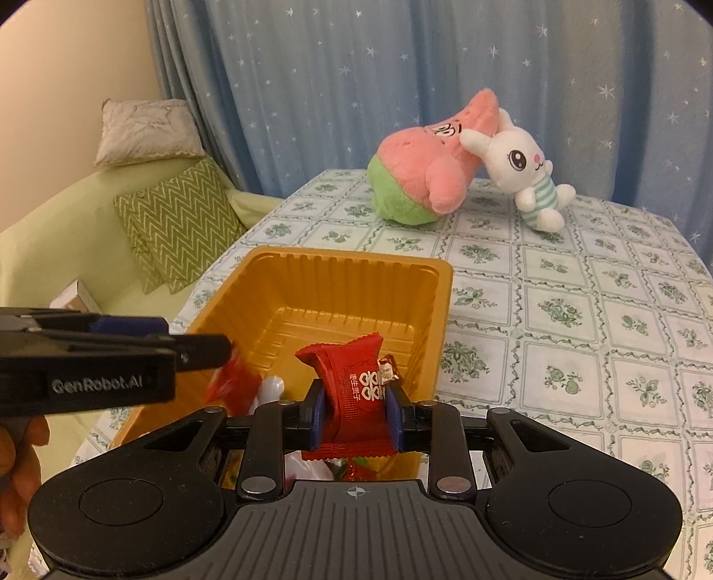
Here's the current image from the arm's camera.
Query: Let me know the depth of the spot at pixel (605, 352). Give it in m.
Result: 0.266 metres from the camera.
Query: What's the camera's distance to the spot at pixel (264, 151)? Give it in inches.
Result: 44.7 inches.
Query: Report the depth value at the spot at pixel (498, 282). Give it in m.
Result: Around 0.361 metres.
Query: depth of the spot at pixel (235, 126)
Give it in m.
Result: Estimated at 1.108 metres.
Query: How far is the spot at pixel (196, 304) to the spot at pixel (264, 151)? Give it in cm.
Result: Around 96.2 centimetres, point to point.
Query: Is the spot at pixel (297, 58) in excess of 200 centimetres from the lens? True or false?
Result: false
